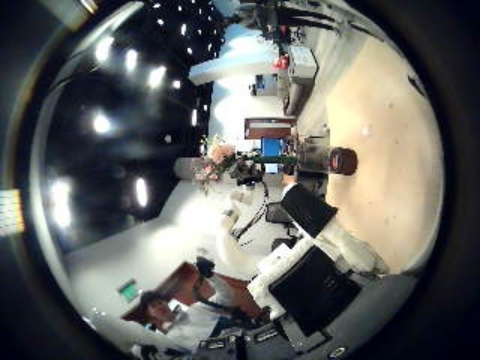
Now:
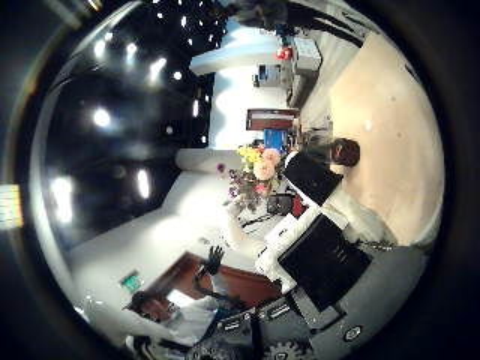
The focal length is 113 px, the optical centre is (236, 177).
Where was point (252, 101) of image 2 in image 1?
[250, 110]
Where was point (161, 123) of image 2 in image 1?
[160, 132]
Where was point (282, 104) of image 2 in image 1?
[280, 112]
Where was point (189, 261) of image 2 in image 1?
[188, 272]
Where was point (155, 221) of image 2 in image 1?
[153, 230]
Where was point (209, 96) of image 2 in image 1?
[207, 105]
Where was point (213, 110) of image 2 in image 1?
[212, 119]
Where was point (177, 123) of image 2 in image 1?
[176, 132]
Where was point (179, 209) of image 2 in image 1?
[177, 218]
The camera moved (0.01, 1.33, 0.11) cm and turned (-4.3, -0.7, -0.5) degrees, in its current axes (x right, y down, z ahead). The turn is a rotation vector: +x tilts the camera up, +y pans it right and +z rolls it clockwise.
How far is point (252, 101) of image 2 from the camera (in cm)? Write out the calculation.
Match in image 1: (250, 110)
Lens distortion: too large to triangulate
Depth by eye: about 385.0 cm
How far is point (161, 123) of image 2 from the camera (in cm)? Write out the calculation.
Match in image 1: (160, 132)
Lens distortion: too large to triangulate
Depth by eye: about 255.7 cm
